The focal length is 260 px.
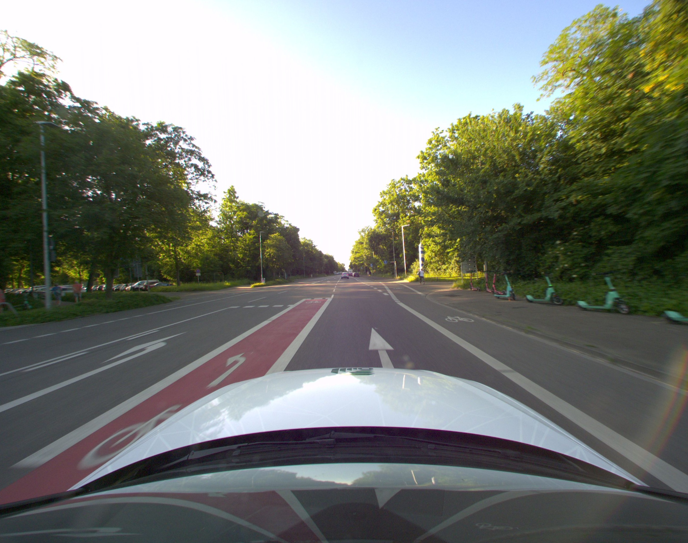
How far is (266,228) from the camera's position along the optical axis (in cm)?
6170

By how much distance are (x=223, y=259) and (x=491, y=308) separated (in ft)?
209

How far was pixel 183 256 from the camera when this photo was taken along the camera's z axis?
4271 cm

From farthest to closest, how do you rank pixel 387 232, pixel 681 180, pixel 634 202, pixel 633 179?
pixel 387 232
pixel 634 202
pixel 633 179
pixel 681 180

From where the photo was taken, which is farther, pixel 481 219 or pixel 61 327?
pixel 481 219

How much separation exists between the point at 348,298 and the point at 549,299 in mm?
8775

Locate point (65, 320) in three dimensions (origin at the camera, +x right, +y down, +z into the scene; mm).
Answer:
(-12257, 2143, 11134)

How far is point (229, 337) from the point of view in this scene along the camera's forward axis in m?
6.29

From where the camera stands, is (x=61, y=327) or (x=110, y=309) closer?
(x=61, y=327)

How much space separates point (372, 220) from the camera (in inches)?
2001

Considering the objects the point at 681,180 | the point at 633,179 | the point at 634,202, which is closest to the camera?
the point at 681,180

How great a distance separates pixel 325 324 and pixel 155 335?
4462 mm

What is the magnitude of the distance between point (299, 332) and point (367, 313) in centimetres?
328

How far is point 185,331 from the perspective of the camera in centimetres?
718

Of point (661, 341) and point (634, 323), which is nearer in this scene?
point (661, 341)

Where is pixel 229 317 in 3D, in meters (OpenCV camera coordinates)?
(-4.28, 1.68, 9.22)

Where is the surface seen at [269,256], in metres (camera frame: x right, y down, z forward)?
(-13.57, -2.31, 43.95)

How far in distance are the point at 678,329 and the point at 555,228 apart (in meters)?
7.41

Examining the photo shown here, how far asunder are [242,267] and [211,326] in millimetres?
51262

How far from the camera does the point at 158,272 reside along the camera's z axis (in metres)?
59.9

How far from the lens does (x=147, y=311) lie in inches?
503

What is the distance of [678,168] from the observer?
5.72m

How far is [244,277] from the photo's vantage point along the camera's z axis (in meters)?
53.2
